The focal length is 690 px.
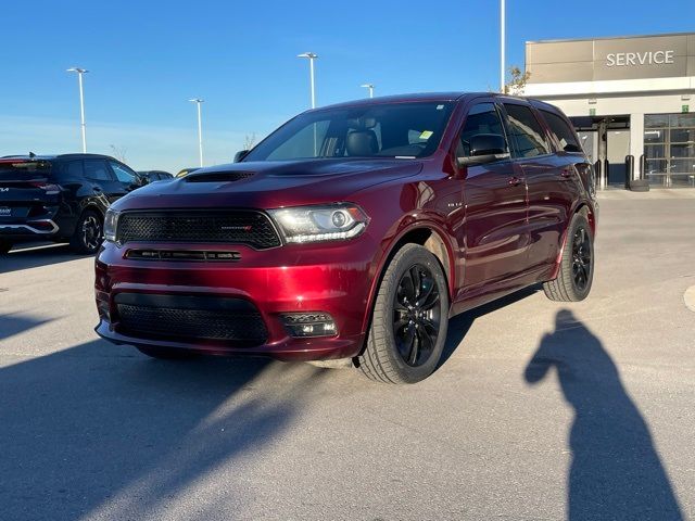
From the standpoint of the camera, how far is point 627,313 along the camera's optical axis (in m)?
6.32

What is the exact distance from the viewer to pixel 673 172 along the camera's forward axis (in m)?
29.3

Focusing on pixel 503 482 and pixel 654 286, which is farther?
pixel 654 286

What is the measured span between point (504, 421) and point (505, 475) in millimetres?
668

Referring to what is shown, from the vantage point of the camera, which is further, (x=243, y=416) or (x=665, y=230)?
(x=665, y=230)

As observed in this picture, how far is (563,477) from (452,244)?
1860 mm

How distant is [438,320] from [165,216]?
1827 millimetres

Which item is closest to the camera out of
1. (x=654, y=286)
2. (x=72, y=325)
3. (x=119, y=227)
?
(x=119, y=227)

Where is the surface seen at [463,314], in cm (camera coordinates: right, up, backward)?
(108, -50, -647)

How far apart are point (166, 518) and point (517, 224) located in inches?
141

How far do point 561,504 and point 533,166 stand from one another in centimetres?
356

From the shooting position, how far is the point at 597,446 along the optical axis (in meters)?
3.38

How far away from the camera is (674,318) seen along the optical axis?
6055 mm

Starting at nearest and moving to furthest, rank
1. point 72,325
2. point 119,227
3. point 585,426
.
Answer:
point 585,426 < point 119,227 < point 72,325

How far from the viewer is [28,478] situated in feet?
10.4

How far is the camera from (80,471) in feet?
10.6

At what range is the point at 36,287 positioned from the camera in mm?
8703

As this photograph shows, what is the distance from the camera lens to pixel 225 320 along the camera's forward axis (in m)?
3.86

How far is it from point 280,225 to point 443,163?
1.45 metres

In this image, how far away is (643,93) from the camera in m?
27.7

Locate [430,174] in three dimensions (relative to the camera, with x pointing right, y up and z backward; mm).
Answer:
(536, 557, -4469)

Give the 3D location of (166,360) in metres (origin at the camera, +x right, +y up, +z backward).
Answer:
(-1.32, -0.74, -5.07)

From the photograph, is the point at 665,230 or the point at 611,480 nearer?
the point at 611,480
